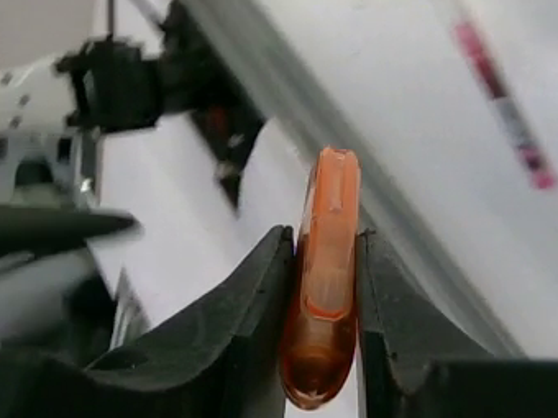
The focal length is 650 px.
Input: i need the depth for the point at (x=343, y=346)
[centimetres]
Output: ~11.5 centimetres.
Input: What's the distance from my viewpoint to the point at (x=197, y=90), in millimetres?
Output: ~630 millimetres.
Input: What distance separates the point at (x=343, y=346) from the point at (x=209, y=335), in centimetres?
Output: ~3.5 centimetres.
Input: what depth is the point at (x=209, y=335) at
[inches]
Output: ~3.5 inches.
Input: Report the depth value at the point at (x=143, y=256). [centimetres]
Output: ~95.7 centimetres.
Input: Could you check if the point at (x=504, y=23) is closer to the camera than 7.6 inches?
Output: No.
